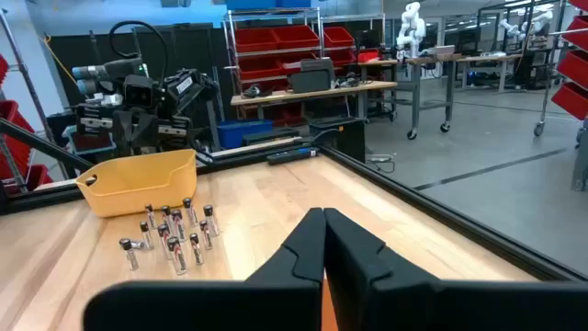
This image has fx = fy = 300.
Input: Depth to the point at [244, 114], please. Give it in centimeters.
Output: 338.8 centimeters
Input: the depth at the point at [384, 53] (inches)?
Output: 157.8 inches
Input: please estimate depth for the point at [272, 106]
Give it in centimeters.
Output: 347.6 centimeters
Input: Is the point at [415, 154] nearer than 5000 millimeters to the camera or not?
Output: yes
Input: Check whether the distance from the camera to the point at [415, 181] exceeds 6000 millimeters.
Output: no
